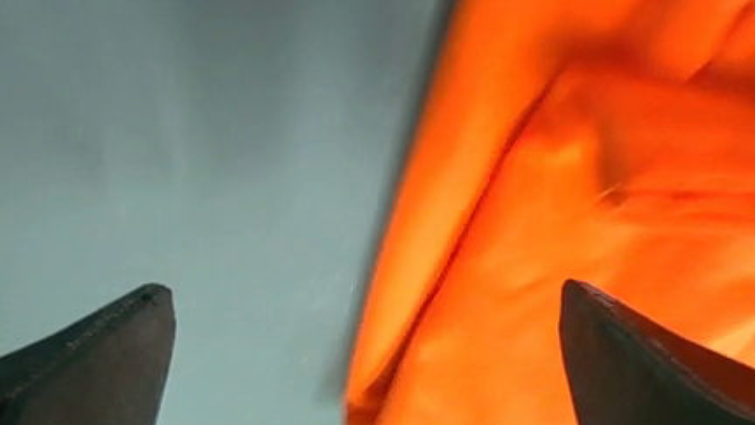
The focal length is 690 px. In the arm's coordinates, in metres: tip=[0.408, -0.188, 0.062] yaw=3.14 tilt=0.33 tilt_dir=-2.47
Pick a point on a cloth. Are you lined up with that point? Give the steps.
Cloth: pixel (666, 118)
Spot straight below the gripper: (321, 185)
Offset right in the picture: about 0.077 m
Offset up in the picture: about 0.025 m
Picture right, in the arm's axes = (cos(yaw), sin(yaw)) = (cos(3.14), sin(3.14)) = (-1.000, 0.002)
Picture up, in the arm's axes = (-sin(yaw), cos(yaw)) = (-0.002, -1.000)
Move = offset right * picture right + offset up * picture up = 0.077 * (-1.000, 0.002) + 0.025 * (-0.002, -1.000) = (-0.077, -0.025) m
Target = tip + move = (0.408, -0.188) + (-0.077, -0.025) = (0.331, -0.213) m
Length of the move = sqrt((-0.077)^2 + (-0.025)^2) = 0.081 m
Lined up (within 0.02 m)? 0.081 >= 0.02, so no
